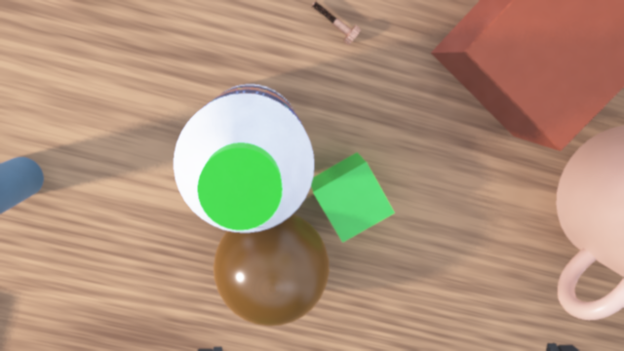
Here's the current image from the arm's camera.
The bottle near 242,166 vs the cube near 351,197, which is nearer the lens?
the bottle
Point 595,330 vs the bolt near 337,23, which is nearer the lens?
the bolt near 337,23
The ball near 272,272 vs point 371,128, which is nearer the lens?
the ball near 272,272
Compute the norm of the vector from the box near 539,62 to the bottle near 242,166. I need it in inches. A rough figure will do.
approx. 7 in
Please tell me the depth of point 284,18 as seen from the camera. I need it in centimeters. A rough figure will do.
approx. 34 cm
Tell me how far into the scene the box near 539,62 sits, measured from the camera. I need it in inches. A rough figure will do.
approx. 12 in
